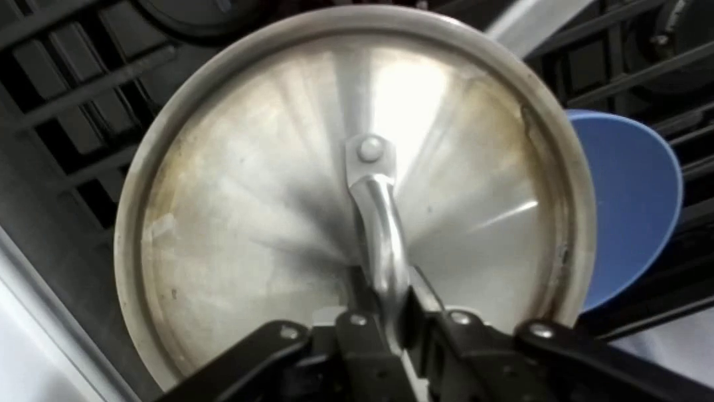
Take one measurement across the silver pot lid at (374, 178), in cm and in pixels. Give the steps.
Physical size ~ 17.5 cm
Edges: (118, 219), (579, 146)
Size in pixels = sqrt((579 - 118)**2 + (219 - 146)**2) = 467 px
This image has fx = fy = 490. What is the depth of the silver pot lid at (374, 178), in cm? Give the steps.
Depth = focal length * physical size / size in pixels = 490 * 17.5 / 467 = 18.4 cm
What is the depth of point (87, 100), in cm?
36.5
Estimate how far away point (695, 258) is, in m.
0.44
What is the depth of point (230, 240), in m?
0.19
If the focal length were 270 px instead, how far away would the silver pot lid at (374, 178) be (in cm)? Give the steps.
Depth = focal length * physical size / size in pixels = 270 * 17.5 / 467 = 10.1 cm
